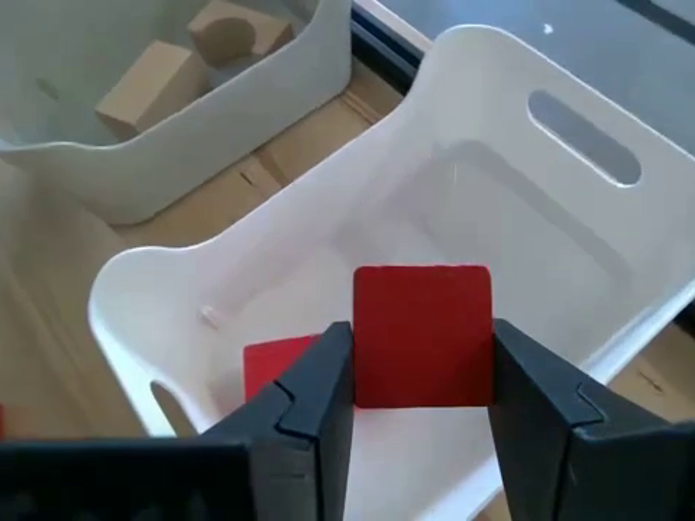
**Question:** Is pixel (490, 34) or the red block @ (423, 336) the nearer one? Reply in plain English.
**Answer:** Between pixel (490, 34) and the red block @ (423, 336), the lens is nearest to the red block @ (423, 336).

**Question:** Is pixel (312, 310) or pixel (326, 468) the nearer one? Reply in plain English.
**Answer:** Between pixel (312, 310) and pixel (326, 468), the lens is nearest to pixel (326, 468).

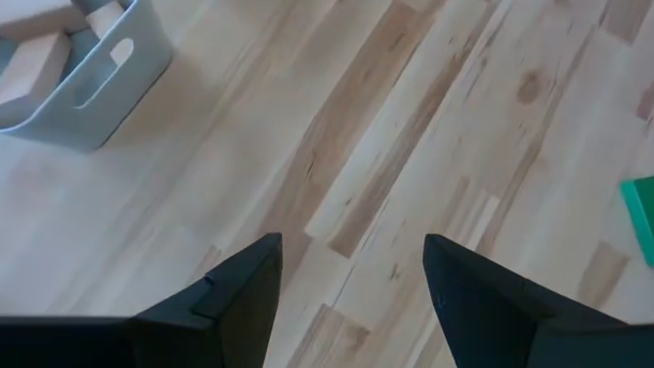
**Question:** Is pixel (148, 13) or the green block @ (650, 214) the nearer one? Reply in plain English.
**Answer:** Between pixel (148, 13) and the green block @ (650, 214), the lens is nearest to pixel (148, 13).

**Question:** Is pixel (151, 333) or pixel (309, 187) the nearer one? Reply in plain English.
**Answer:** Between pixel (151, 333) and pixel (309, 187), the lens is nearest to pixel (151, 333).

